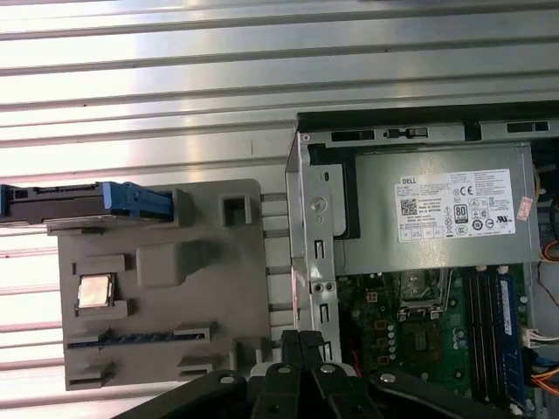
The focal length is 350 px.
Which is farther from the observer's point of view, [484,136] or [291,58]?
[291,58]

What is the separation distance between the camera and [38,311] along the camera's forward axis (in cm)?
37.0

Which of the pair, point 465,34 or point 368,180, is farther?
point 465,34

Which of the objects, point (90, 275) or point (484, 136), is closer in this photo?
point (484, 136)

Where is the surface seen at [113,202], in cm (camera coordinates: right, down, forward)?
(-10.1, -0.7, 21.3)

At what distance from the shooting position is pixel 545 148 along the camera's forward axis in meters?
0.235

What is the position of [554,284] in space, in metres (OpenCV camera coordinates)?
(0.306, 0.078, 0.378)

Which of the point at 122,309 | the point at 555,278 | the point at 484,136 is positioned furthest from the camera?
the point at 555,278

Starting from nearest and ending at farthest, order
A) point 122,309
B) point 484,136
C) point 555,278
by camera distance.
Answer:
point 484,136 → point 122,309 → point 555,278

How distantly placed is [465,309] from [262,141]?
280 millimetres

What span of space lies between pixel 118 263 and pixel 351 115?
0.916ft

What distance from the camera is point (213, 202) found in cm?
37.3

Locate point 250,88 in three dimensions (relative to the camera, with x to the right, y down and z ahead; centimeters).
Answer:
(-3.0, -14.0, 38.6)

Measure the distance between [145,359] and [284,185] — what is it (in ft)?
0.774

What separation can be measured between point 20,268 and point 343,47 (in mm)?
433

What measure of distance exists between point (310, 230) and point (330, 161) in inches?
1.74

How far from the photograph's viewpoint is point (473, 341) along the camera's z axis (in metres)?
0.356

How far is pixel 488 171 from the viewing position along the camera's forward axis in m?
0.224

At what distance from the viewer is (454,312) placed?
361mm

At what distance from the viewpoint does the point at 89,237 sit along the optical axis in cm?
36.4

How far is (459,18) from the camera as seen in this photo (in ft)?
1.298

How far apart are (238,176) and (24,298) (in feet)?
0.872

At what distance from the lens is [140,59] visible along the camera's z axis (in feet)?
1.262
